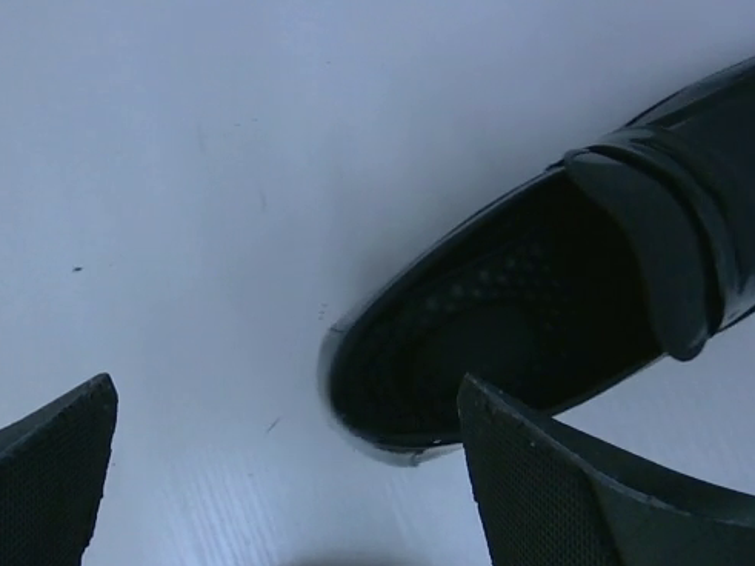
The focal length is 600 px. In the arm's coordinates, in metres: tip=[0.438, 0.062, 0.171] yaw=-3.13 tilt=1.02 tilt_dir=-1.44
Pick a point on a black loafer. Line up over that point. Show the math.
Black loafer: at (643, 243)
Spot straight below the gripper: (347, 387)
Gap right in the image: about 0.106 m
Gap up in the image: about 0.044 m
Image right, in the arm's axes = (cos(yaw), sin(yaw)) = (cos(-3.13), sin(-3.13)) = (-1.000, -0.012)
Image up, in the arm's axes = (-sin(yaw), cos(yaw)) = (0.012, -1.000)
Move = gap right * image right + gap up * image up = 0.106 * (-1.000, -0.012) + 0.044 * (0.012, -1.000) = (-0.105, -0.045) m
Goal = tip + move = (0.438, 0.062) + (-0.105, -0.045) = (0.333, 0.017) m
Length of the move = sqrt((-0.105)^2 + (-0.045)^2) = 0.114 m
Lined up before the move (within 0.02 m)? 0.114 >= 0.02, so no
